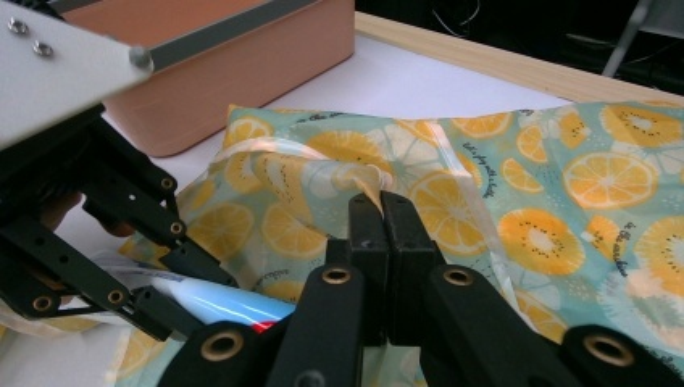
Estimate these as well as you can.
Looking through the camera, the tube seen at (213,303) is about 152 mm away.
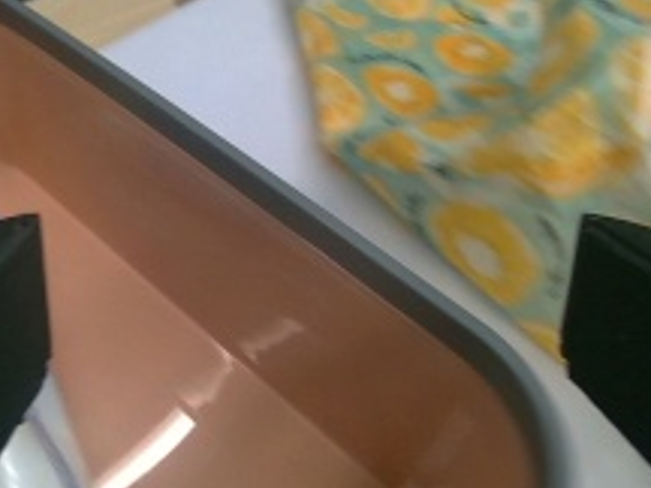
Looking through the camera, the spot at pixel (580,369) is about 95 mm away.
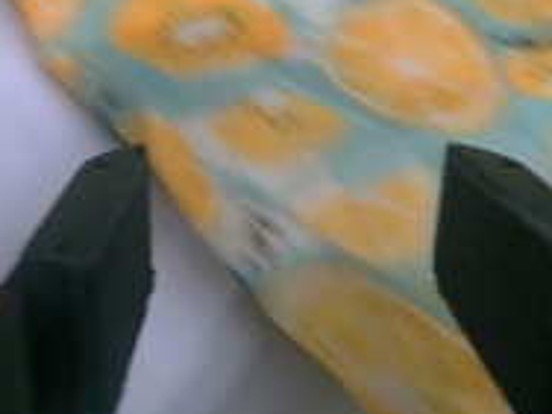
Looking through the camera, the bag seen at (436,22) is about 184 mm away.
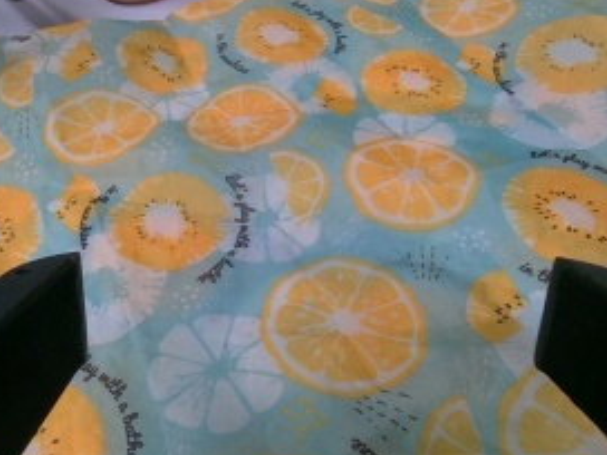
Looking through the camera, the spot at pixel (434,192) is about 193 mm away.
